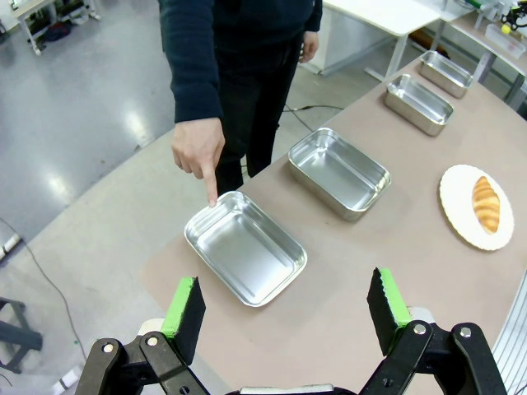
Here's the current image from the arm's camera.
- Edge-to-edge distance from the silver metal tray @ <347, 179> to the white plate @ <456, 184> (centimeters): 13.6
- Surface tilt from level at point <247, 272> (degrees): 1
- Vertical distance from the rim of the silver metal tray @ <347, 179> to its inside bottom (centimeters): 5.1
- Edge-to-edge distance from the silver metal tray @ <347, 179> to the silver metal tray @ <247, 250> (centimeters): 9.9
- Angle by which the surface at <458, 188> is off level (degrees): 6
